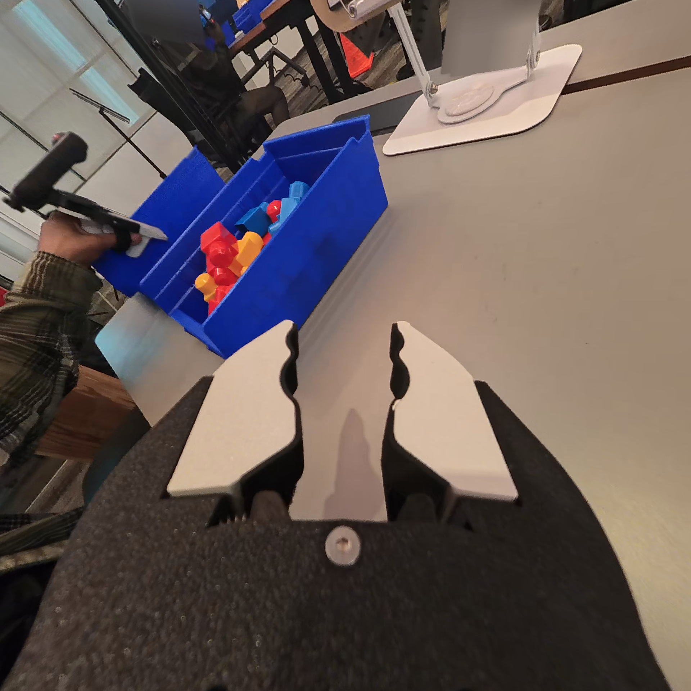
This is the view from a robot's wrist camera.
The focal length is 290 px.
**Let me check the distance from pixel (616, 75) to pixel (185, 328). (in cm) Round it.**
56cm.

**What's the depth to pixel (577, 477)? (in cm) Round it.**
17cm.

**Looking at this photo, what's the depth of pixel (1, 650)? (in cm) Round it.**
23cm.

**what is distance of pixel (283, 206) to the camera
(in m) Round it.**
0.35m.

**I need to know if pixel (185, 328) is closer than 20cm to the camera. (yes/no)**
No.

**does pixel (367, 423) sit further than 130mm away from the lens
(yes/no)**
Yes.

